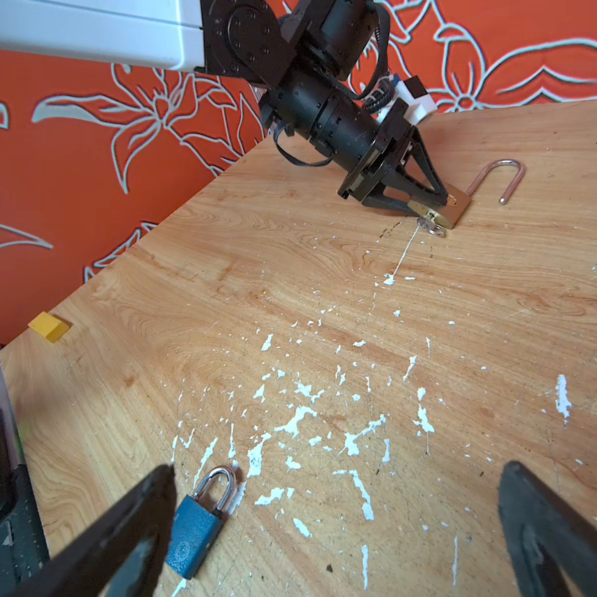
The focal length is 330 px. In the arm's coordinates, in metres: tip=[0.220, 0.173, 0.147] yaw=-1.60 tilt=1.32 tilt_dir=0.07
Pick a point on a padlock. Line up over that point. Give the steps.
Padlock: pixel (195, 529)
Where the gripper would land: (423, 577)
Offset right in the image: about -0.148 m
Offset up in the image: about 0.031 m
Image right, in the arm's axes = (cos(yaw), sin(yaw)) = (cos(-1.60), sin(-1.60)) = (-0.029, -1.000)
Image up, in the arm's axes = (-sin(yaw), cos(yaw)) = (1.000, -0.029)
Move = offset right * image right + offset up * image up = -0.148 * (-0.029, -1.000) + 0.031 * (1.000, -0.029) = (0.035, 0.147) m
New position = tip + move = (0.220, 0.173) + (0.035, 0.147) = (0.255, 0.320) m
Length of the move = sqrt(0.035^2 + 0.147^2) = 0.151 m
Lined up before moving (within 0.02 m)? 0.151 >= 0.02, so no
